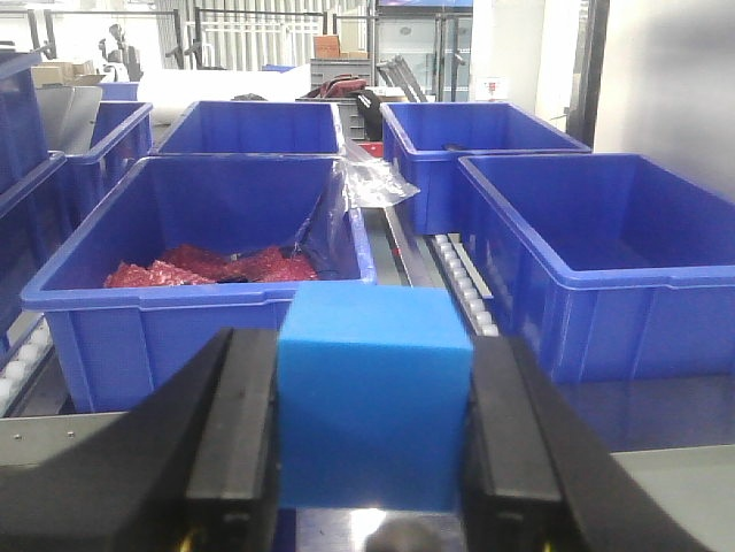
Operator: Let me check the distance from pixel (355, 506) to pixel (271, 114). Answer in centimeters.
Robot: 128.1 cm
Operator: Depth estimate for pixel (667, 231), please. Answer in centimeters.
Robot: 92.8 cm
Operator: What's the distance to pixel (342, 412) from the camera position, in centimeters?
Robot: 9.9 cm
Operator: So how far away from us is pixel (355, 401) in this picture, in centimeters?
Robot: 9.8 cm
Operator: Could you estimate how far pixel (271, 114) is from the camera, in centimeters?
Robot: 132.2 cm
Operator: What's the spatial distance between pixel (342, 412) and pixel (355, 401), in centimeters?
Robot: 0.3 cm
